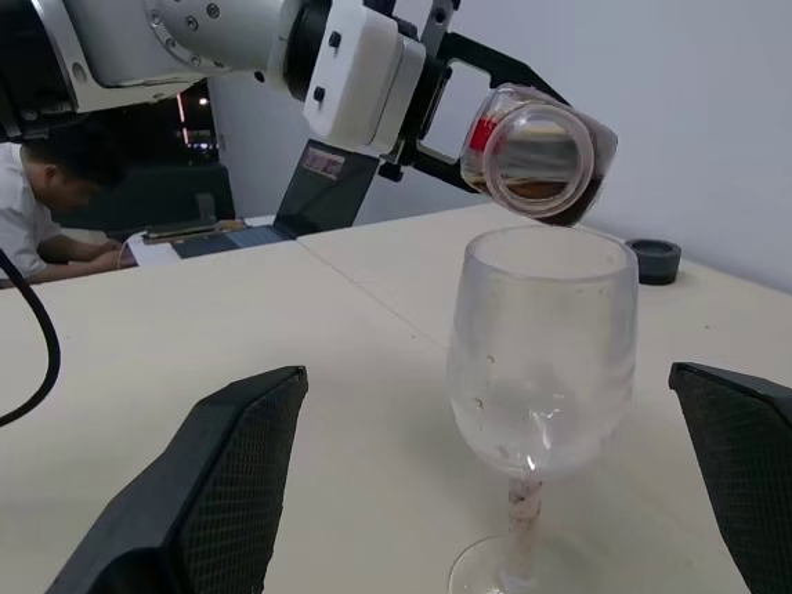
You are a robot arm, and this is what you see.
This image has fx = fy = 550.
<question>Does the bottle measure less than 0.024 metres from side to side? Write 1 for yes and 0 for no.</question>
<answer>0</answer>
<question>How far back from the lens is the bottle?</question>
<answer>0.203 metres</answer>
